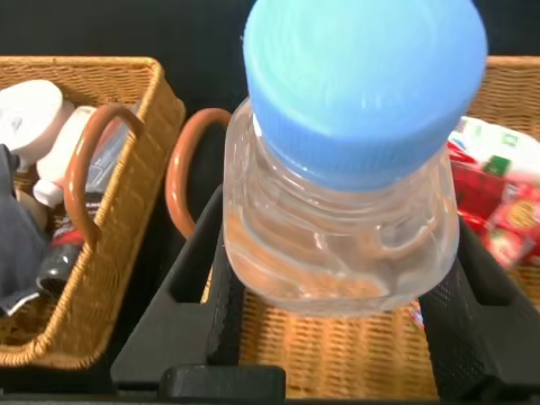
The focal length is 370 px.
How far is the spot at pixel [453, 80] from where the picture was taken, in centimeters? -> 5.1
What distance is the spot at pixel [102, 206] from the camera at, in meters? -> 0.317
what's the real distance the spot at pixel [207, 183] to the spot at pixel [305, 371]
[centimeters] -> 20.8
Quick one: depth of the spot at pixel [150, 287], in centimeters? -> 34.8
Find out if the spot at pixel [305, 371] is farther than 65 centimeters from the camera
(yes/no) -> no
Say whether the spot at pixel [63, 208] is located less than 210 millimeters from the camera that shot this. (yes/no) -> no
